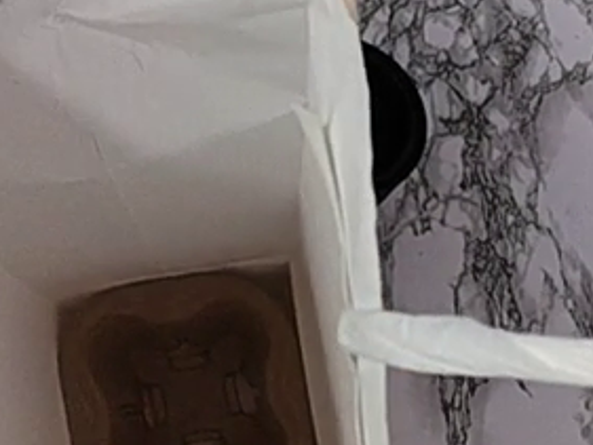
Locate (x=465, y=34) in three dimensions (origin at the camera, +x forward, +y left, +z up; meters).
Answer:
(0.447, -0.106, 0.121)

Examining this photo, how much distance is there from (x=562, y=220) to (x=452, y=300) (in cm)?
9.0

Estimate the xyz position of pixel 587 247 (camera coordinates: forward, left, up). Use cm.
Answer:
(41.1, -17.4, -1.5)

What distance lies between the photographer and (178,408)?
32.4 cm

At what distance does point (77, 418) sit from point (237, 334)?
0.086 meters

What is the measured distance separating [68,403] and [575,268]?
289mm

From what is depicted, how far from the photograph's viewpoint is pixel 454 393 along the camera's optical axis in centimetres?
37.2

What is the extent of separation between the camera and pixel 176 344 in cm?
33.0

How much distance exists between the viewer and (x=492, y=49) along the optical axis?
1.466 feet

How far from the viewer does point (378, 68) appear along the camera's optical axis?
371 millimetres

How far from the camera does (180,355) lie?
0.329m

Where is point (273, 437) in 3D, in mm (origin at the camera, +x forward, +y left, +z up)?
(317, 11, -96)

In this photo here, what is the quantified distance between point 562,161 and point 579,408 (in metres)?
0.152

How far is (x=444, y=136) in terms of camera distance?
421mm

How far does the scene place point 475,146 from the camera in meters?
0.422

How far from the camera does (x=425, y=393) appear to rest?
1.214ft
